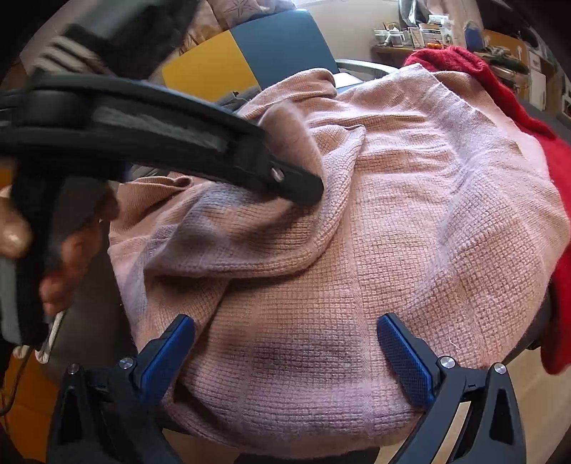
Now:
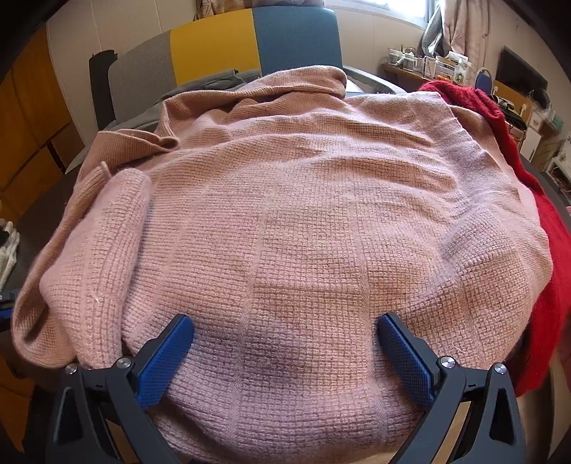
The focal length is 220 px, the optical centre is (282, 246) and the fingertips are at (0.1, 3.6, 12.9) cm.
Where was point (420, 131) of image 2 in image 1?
[411, 108]
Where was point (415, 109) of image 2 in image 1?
[402, 87]
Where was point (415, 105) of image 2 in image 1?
[401, 83]
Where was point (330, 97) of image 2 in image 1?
[321, 100]
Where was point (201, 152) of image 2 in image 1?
[211, 184]
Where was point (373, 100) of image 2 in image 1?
[362, 90]
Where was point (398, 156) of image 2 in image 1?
[390, 143]
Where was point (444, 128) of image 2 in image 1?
[432, 96]
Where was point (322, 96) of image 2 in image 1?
[312, 100]
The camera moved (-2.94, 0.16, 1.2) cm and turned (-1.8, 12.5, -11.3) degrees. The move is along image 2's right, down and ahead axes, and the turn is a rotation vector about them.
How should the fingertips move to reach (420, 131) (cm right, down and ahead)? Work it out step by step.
Match in image 1: (411, 108)
Lens distortion: large, but it mostly cancels out here
Without the rotation = (411, 108) rotated by (1.8, -12.5, 11.3) degrees = (377, 135)
Shift in x = 377 - 420 = -43 px
Pixels from centre = 377 - 282 = 95 px
Depth = (focal length * move right - pixels from centre * move ahead) / shift = (220 * (-2.94) - 95 * 1.2) / (-43) = (-646.8 - 114) / (-43) = -760.8 / (-43) = 17.7 cm
Right of the camera ≈ 14.8 cm
Down from the camera ≈ -12.3 cm
Offset = (right, down, depth) - fingertips = (14.8, -12.3, 17.7) - (0.1, 3.6, 12.9) = (14.7, -15.9, 4.8) cm
Would the fingertips close on that exact spot? no
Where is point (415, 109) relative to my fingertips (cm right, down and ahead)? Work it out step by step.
Match in image 1: (402, 87)
Lens distortion: large, but it mostly cancels out here
Without the rotation = (402, 87) rotated by (1.8, -12.5, 11.3) degrees = (374, 113)
Shift in x = 374 - 415 = -41 px
Pixels from centre = 374 - 282 = 92 px
Depth = (focal length * move right - pixels from centre * move ahead) / shift = (220 * (-2.94) - 92 * 1.2) / (-41) = (-646.8 - 110.4) / (-41) = -757.2 / (-41) = 18.5 cm
Right of the camera ≈ 15.7 cm
Down from the camera ≈ -16.1 cm
Offset = (right, down, depth) - fingertips = (15.7, -16.1, 18.5) - (0.1, 3.6, 12.9) = (15.6, -19.7, 5.6) cm
Would the fingertips close on that exact spot? no
